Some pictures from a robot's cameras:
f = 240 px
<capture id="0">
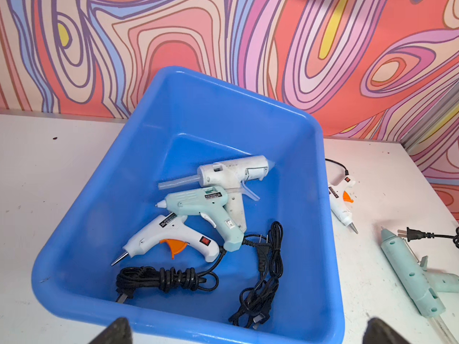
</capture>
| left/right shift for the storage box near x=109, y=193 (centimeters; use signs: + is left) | 16 |
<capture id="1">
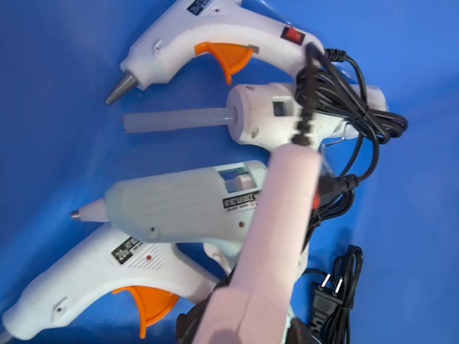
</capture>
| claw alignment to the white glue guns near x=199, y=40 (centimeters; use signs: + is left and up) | [3, 10] |
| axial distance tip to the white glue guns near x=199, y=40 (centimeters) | 13 |
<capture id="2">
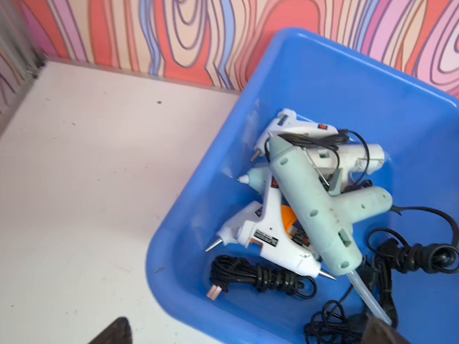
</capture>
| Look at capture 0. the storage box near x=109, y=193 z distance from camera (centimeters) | 29 |
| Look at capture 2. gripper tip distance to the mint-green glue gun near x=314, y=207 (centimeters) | 19 |
